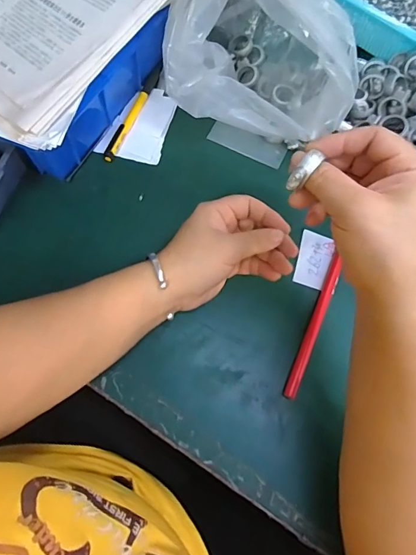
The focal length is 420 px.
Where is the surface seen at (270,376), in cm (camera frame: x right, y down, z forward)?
(4.9, 7.6, 37.5)

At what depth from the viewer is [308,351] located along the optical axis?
37.5 cm

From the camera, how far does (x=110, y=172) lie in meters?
0.405

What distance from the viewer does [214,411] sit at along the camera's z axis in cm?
36.4

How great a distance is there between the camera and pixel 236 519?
46.2 cm

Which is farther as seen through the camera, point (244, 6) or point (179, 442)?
point (244, 6)

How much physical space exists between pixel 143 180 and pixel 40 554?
0.293 m

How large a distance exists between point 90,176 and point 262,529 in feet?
1.233

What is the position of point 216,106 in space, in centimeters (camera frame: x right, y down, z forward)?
(0.7, -16.0, 36.7)

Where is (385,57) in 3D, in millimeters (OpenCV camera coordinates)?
(189, -237, 427)

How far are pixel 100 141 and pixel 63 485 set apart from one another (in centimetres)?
29.7

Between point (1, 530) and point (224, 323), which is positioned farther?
point (224, 323)

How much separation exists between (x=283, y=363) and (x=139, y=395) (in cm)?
12.3

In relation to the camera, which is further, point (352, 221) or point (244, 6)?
point (244, 6)

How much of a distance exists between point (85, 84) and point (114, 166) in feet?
0.343

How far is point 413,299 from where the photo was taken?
24.4 cm

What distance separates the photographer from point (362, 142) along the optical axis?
10.02 inches

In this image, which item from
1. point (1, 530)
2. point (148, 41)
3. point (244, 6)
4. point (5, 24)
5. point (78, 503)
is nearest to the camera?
point (1, 530)

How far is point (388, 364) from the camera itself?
26.4 centimetres

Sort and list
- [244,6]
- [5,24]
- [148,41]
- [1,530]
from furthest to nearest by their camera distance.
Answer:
1. [244,6]
2. [148,41]
3. [5,24]
4. [1,530]

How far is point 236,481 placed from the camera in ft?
1.165

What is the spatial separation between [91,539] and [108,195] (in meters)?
0.265

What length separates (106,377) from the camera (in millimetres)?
364
